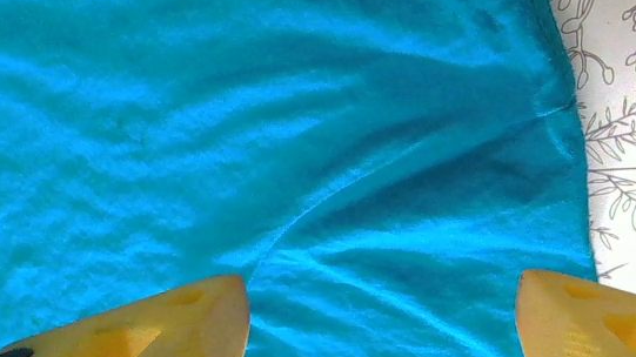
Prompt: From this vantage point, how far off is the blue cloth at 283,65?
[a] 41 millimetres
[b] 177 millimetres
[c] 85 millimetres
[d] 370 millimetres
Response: [b] 177 millimetres

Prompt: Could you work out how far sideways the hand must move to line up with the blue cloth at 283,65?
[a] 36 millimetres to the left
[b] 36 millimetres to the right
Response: [a] 36 millimetres to the left

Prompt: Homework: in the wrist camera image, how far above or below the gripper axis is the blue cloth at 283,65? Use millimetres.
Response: 16 millimetres up

